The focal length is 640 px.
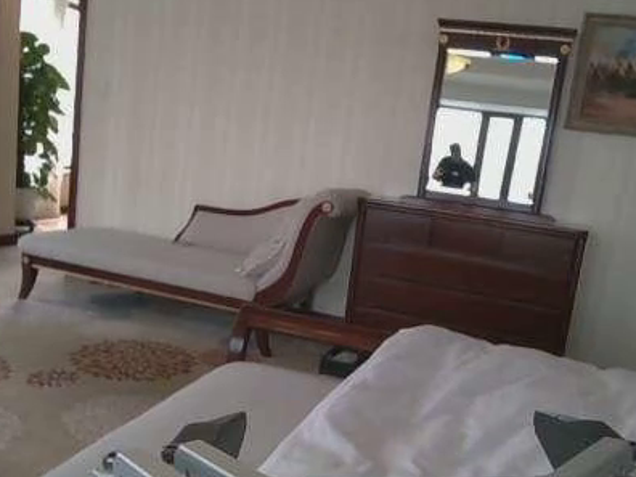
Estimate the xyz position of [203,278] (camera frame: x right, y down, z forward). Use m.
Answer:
(-0.589, 0.212, 3.313)

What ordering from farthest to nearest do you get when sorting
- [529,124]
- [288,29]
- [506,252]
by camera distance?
1. [288,29]
2. [529,124]
3. [506,252]

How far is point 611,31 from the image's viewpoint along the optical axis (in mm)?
3246

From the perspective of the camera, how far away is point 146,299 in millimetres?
3879

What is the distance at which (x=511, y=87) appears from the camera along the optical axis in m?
3.406

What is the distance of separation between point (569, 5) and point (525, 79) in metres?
0.427

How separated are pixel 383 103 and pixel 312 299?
120.2 cm

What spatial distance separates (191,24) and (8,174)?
6.345 ft

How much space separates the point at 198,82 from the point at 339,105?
916 mm

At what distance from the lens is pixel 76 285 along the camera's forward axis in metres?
4.029

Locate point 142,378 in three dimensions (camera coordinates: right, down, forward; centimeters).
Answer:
(-74.8, 60.0, 272.0)

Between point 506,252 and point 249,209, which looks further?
point 249,209

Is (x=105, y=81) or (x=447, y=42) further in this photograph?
(x=105, y=81)

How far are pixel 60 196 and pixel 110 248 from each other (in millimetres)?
1756

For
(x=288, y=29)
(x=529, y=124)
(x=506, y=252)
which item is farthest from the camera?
(x=288, y=29)

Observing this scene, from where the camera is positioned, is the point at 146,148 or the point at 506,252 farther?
the point at 146,148

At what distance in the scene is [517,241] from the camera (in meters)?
3.042

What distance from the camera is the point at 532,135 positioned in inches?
133.78

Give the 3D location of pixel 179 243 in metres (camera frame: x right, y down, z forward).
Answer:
(-0.855, 0.036, 3.994)

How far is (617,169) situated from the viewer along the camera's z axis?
3292 millimetres

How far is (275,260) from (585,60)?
1.933m

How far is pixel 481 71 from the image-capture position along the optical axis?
135.68 inches

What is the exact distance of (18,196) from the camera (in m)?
5.287
